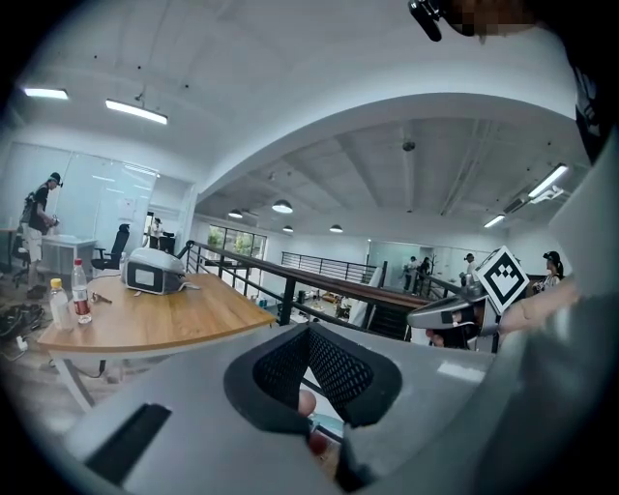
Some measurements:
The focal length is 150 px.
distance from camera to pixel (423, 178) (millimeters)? 3135
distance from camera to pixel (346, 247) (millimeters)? 6291
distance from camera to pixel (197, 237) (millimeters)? 5111
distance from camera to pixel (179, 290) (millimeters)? 716
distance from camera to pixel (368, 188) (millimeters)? 4338
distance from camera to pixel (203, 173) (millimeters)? 2822
